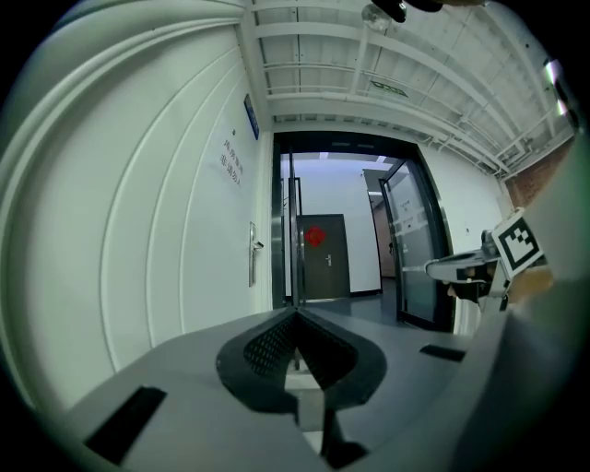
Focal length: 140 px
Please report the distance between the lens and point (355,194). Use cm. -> 402.9 cm.
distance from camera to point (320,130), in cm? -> 140.7 cm.
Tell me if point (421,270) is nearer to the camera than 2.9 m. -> Yep.
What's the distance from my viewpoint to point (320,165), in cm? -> 429.6 cm.
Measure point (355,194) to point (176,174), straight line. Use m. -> 4.536 m.
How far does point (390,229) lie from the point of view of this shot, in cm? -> 189.8 cm.
